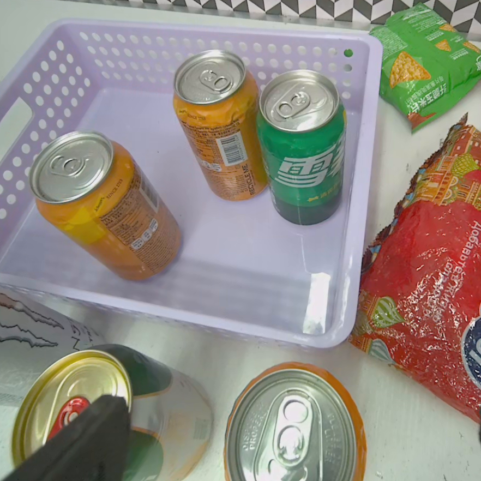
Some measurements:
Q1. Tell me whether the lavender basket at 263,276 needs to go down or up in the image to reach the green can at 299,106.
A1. Up

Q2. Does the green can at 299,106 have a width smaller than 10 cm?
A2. Yes

